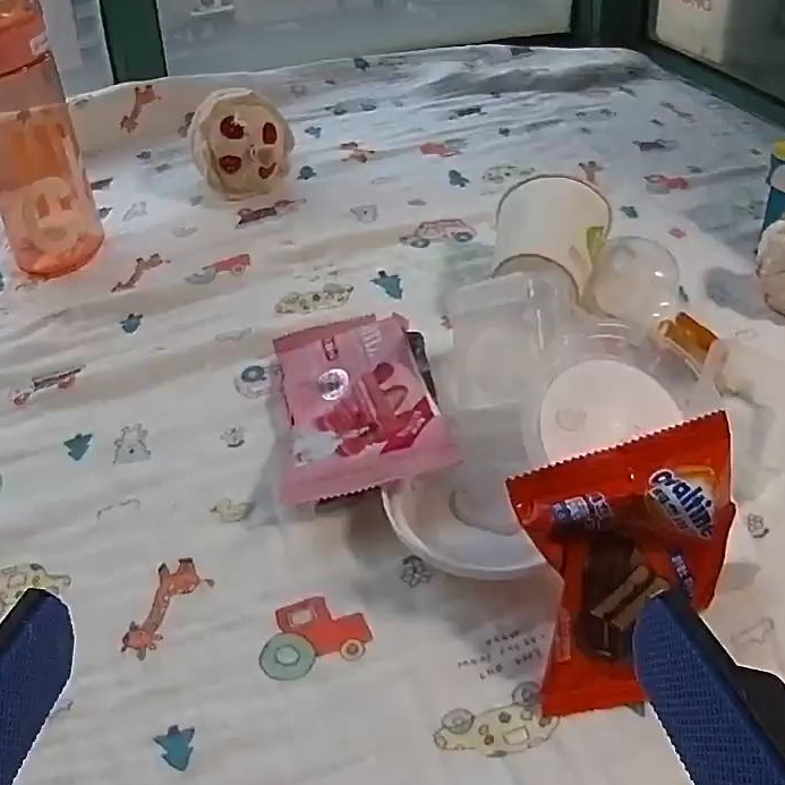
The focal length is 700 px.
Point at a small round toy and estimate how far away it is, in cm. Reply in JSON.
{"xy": [238, 130], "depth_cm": 50.3}
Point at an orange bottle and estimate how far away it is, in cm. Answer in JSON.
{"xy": [6, 64], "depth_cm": 37.6}
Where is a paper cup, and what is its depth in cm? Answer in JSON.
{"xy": [553, 218], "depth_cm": 39.2}
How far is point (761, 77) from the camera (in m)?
0.95
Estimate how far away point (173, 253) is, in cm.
49.6
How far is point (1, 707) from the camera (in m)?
0.08
